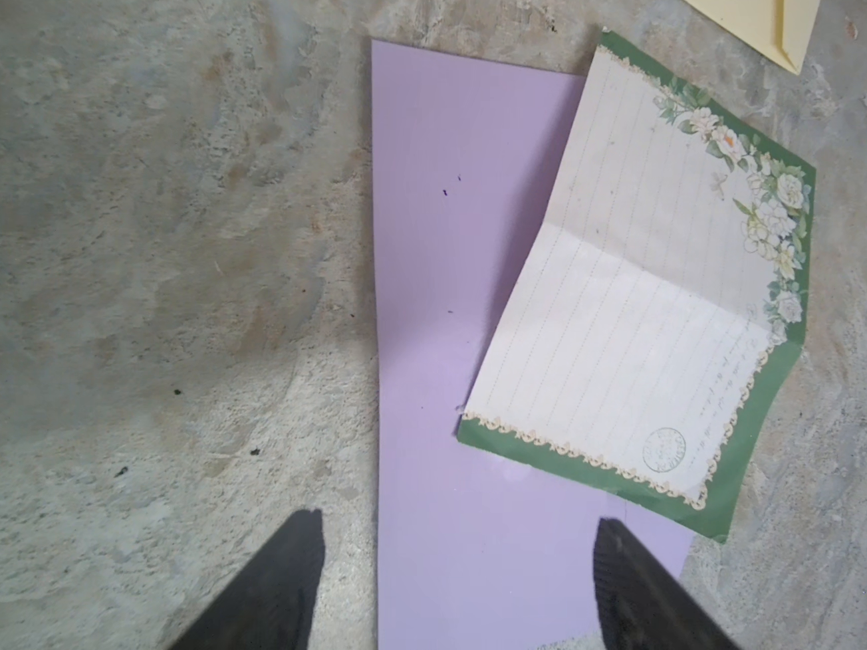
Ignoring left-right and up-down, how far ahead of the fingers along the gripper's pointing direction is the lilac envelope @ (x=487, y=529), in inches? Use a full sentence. The lilac envelope @ (x=487, y=529) lies ahead of the gripper tips, along the gripper axis, by 2.0 inches.
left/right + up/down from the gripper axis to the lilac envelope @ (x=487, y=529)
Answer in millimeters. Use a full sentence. Aligning the claw with the lilac envelope @ (x=487, y=529) in the gripper's own frame takes 13 millimeters to the right and 71 millimeters down.
